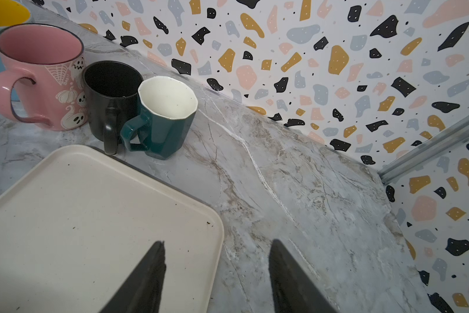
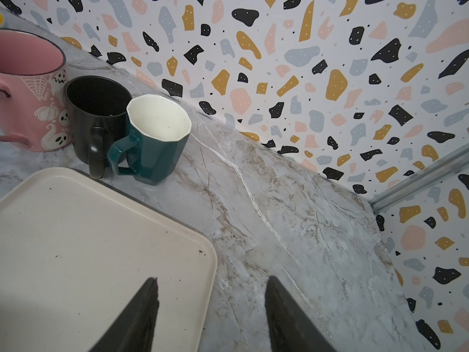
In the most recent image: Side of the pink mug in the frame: left.
